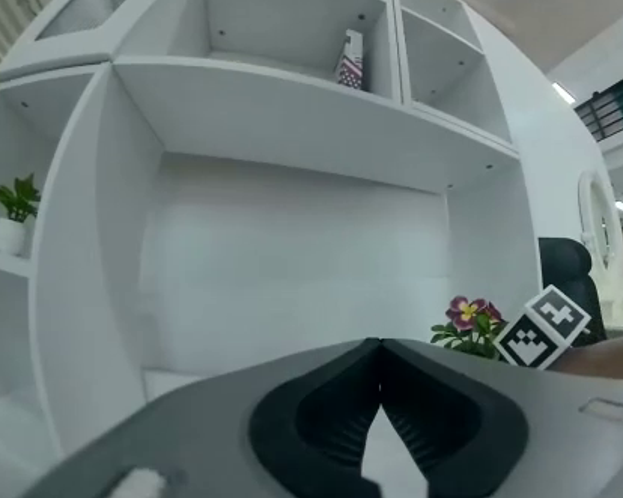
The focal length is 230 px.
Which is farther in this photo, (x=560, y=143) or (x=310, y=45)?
(x=560, y=143)

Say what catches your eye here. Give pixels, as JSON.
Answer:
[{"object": "small potted plant", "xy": [17, 211]}]

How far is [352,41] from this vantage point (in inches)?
13.60

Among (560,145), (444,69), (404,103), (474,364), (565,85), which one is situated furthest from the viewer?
(565,85)

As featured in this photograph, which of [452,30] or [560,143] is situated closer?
[452,30]

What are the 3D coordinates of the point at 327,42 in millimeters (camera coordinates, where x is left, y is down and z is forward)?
(-9, -491, 428)

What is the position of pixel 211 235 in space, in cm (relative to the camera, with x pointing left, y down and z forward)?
(20.8, -2.6, 47.6)

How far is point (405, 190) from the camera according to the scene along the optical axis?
533 mm

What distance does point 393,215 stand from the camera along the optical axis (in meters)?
0.523

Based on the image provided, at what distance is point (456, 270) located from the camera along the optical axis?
1.622ft

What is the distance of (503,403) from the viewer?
0.142ft

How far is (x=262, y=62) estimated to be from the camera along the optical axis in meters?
0.491

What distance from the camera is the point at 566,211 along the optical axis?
2.108 feet

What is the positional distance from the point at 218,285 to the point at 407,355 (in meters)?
0.447

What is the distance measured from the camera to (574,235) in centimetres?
63.2

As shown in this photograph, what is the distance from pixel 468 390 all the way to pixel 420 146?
389 millimetres

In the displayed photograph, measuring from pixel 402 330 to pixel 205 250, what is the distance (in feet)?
1.537

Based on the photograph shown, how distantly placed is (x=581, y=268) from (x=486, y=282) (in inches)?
22.03
